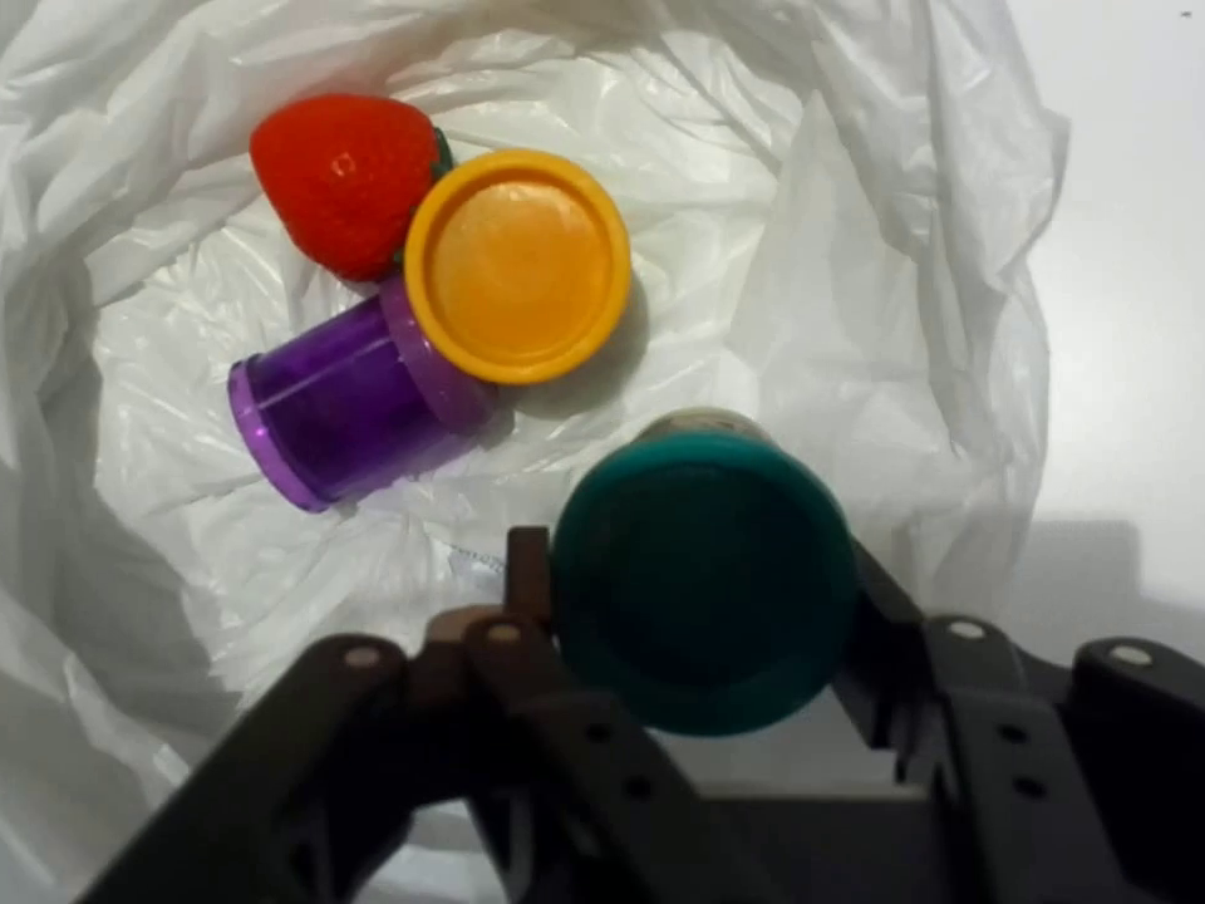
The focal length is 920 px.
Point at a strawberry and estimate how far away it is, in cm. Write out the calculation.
Pixel: (350, 152)
Edges: (297, 245), (381, 98)
Apparent size = √((381 − 297)² + (245 − 98)²) = 169 px
True size ≈ 4.1 cm
Distance from the camera = focal length × true size ÷ apparent size = 920 × 4.1 ÷ 169 = 22.3 cm
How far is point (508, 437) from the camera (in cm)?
26.4
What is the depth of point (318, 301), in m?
0.263
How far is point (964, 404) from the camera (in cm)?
21.3
